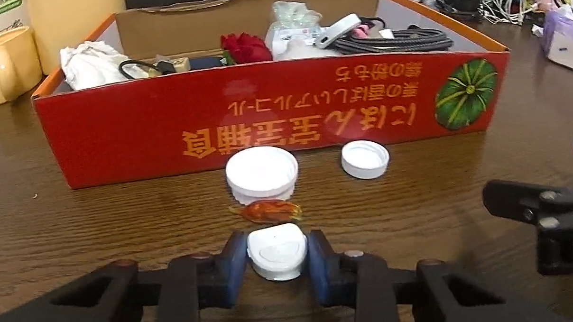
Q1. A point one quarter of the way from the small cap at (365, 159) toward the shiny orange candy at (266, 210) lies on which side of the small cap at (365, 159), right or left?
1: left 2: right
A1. 1

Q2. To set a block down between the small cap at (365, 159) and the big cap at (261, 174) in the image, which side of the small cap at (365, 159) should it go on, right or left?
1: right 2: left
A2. 2

